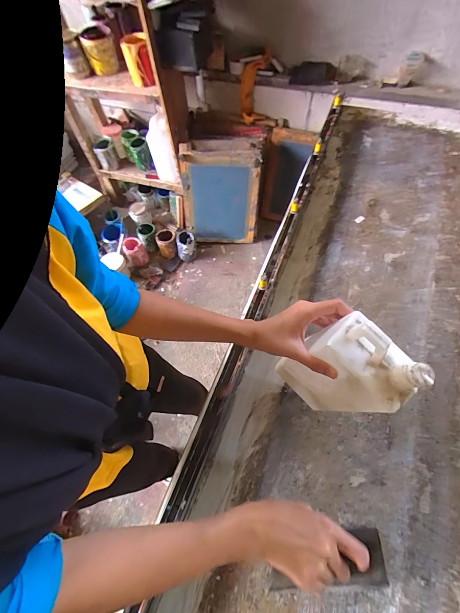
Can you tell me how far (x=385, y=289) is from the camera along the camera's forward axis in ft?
1.887

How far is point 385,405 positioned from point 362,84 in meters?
1.405

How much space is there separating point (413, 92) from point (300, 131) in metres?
0.443

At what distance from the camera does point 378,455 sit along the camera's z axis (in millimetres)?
440

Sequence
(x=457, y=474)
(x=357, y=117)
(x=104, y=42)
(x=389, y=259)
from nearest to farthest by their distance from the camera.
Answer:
(x=457, y=474)
(x=389, y=259)
(x=357, y=117)
(x=104, y=42)

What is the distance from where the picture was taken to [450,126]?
789 millimetres

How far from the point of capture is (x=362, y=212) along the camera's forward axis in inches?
26.58

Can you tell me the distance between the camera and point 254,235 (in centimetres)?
160.7

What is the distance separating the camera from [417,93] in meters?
1.142

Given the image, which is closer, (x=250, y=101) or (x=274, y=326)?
(x=274, y=326)

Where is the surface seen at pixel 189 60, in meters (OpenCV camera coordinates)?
(-0.146, -0.885, 1.041)

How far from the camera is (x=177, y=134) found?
1.287 metres

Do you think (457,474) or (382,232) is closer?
(457,474)

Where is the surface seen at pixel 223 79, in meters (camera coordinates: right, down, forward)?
(-0.029, -1.027, 1.314)

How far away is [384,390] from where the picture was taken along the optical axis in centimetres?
28.4

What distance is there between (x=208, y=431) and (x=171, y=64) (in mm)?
1236

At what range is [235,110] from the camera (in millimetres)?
1402

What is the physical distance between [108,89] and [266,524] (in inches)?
61.09

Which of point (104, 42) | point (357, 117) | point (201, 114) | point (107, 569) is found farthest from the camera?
point (201, 114)

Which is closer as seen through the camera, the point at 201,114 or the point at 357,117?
the point at 357,117

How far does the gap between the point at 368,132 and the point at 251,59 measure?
0.721 meters

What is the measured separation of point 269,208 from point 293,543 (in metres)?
1.610

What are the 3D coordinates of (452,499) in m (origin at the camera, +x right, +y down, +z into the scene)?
(0.314, 0.272, 0.409)
